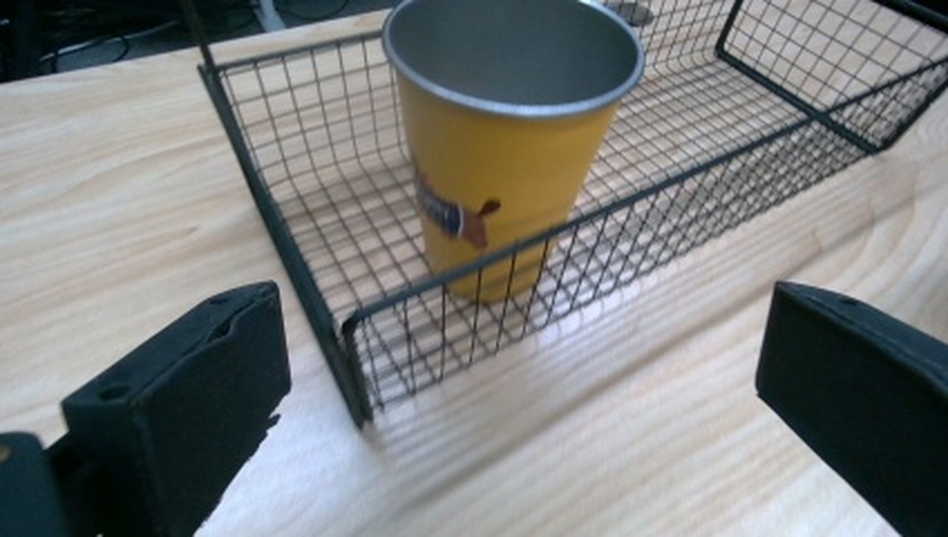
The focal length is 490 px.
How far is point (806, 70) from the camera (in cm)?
37.9
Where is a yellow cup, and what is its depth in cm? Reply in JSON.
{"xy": [517, 70], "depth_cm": 20.4}
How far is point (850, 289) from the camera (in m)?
0.249
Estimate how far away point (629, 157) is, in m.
0.299
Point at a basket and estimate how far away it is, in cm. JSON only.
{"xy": [788, 83], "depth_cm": 36.7}
